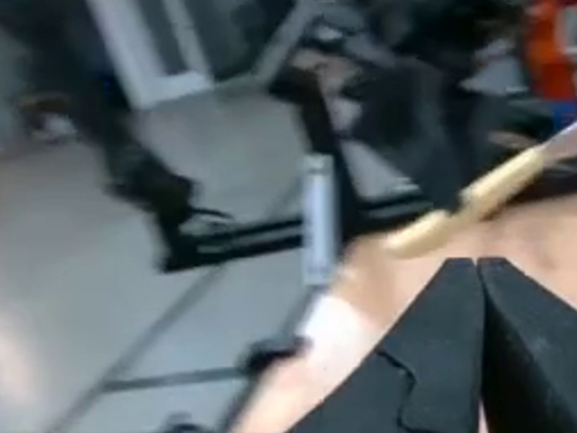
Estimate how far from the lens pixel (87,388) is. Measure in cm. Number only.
274.9
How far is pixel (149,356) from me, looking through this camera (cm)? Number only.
281.5
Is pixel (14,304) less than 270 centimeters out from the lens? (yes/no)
No.
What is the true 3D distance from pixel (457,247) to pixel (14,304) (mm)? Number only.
3538
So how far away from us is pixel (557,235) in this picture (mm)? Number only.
682
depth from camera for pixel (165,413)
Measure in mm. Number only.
2357
